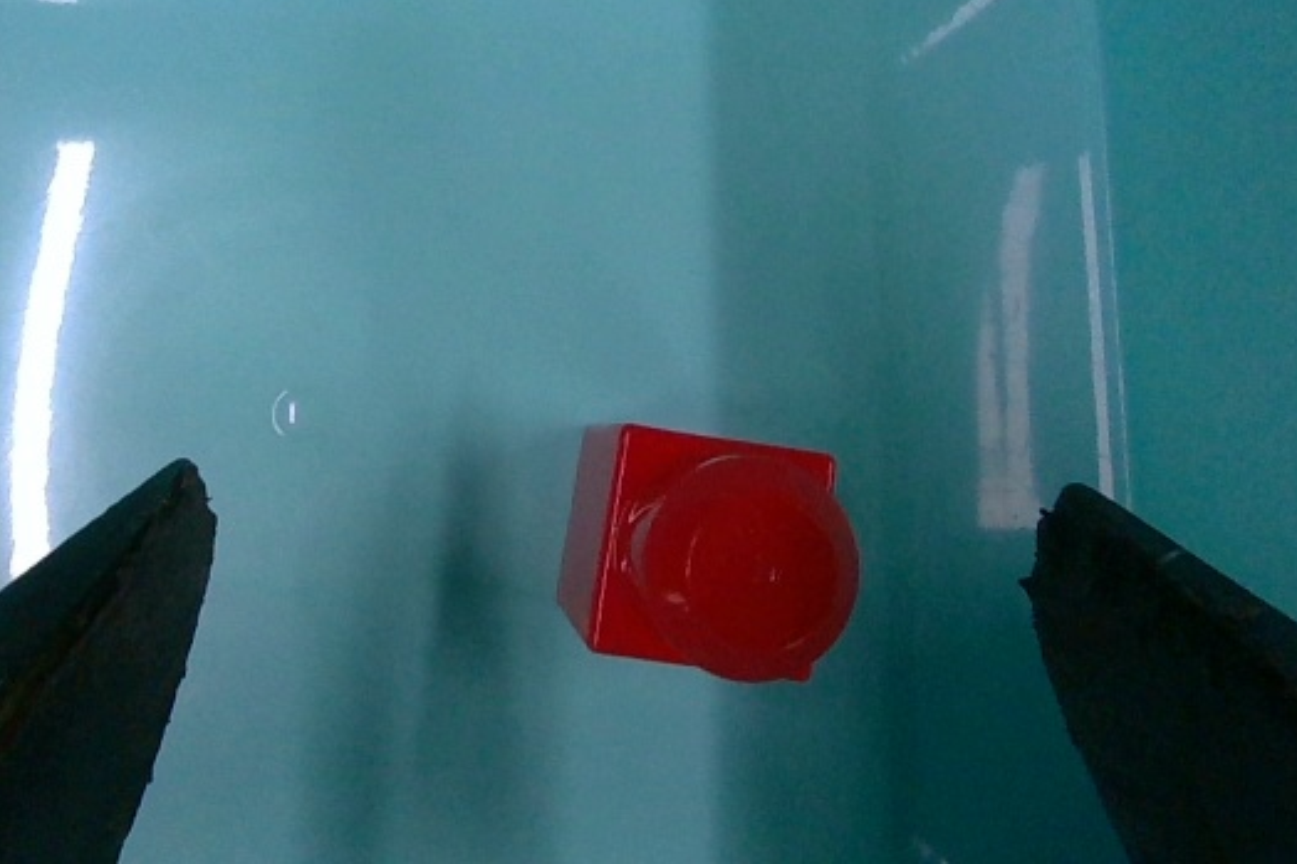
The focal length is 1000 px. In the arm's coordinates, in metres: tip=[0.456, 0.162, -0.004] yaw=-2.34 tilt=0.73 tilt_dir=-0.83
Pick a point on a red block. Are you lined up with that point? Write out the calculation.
Red block: at (711, 550)
Going straight down, the gripper lands at: (573, 512)
Error right in the image ≈ 0.014 m
Error up in the image ≈ -0.004 m
Image right, in the arm's axes = (cos(yaw), sin(yaw)) = (cos(-2.34), sin(-2.34)) = (-0.696, -0.718)
Image up, in the arm's axes = (-sin(yaw), cos(yaw)) = (0.718, -0.696)
Move = error right · image right + error up · image up = 0.014 · (-0.696, -0.718) + (-0.004) · (0.718, -0.696) = (-0.013, -0.007) m
Target = tip + move = (0.456, 0.162) + (-0.013, -0.007) = (0.443, 0.155) m
Length of the move = √((-0.013)² + (-0.007)²) = 0.015 m
Lined up (within 0.02 m)? 0.015 < 0.02, so yes
